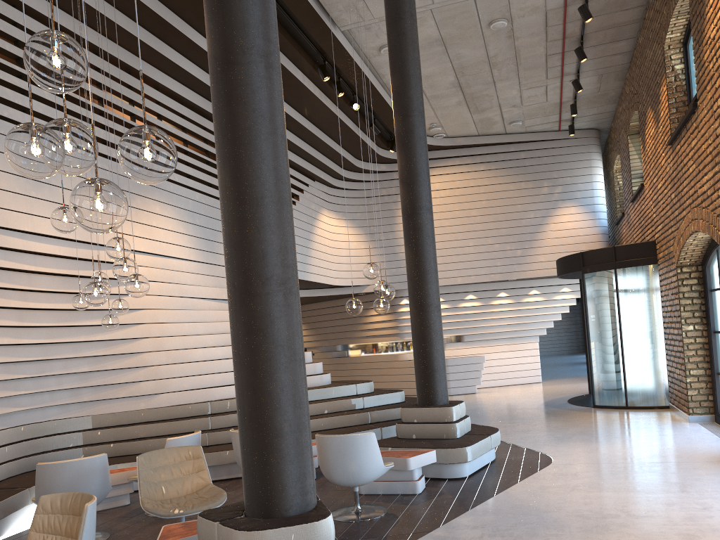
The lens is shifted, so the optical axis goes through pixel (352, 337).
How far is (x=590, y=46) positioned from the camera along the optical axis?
10.4 metres

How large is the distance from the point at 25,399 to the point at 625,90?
38.5 feet

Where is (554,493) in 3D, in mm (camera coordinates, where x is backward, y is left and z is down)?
(-5686, -1849, 1432)

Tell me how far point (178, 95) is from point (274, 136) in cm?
653

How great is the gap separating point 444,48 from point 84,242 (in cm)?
656

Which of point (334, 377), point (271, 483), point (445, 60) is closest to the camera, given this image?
point (271, 483)

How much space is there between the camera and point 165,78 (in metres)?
8.48

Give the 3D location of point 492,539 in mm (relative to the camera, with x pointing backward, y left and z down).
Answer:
(-4575, -1031, 1495)

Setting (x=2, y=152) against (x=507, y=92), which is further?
(x=507, y=92)

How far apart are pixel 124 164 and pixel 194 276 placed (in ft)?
24.0

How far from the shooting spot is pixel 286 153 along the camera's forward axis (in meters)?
3.23

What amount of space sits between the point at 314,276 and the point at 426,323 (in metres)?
6.50

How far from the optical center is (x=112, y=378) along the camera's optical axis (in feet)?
24.9

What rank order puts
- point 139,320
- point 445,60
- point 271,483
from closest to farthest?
1. point 271,483
2. point 139,320
3. point 445,60

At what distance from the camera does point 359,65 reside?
32.8 feet

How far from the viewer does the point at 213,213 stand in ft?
31.3

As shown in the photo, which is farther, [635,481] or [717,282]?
[717,282]

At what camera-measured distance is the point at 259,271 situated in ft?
10.1

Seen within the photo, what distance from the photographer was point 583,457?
7080 mm

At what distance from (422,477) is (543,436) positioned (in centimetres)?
312

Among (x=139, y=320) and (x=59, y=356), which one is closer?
(x=59, y=356)

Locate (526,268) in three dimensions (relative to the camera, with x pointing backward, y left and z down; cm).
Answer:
(-1499, -420, -165)

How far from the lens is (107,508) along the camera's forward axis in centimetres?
652
